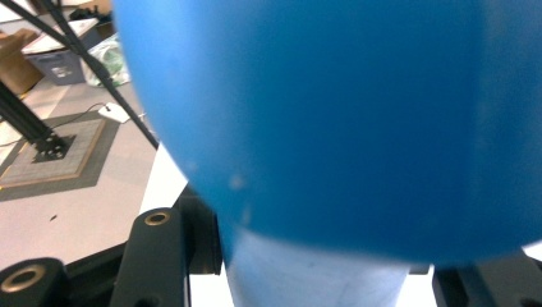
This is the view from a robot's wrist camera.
**Question:** Depth of the point at <37, 141> from the viewer? (in centimetres) Answer in a sentence.
**Answer:** The camera depth at the point at <37, 141> is 140.7 centimeters.

**Question:** quick q: the point at <33, 215> farther from cam than the blue bottle near <320, 115>?
**Answer:** Yes

**Question:** Need depth of the point at <61, 256> from the camera. (in centimetres) Answer in a sentence.
**Answer:** The camera depth at the point at <61, 256> is 106.3 centimeters.

**Question:** Is the point at <491, 260> less than 4 centimeters from the camera?
**Answer:** No

**Question:** Can you tell me which is farther away, the point at <134, 280> or the point at <99, 54>? Answer in a sentence.
**Answer:** Between the point at <134, 280> and the point at <99, 54>, the one lying at greater depth is the point at <99, 54>.

**Question:** how far away is the point at <100, 237> from the camera in this shot
(in centimetres) Answer in a sentence.
**Answer:** The point at <100, 237> sits 109.5 centimeters from the camera.

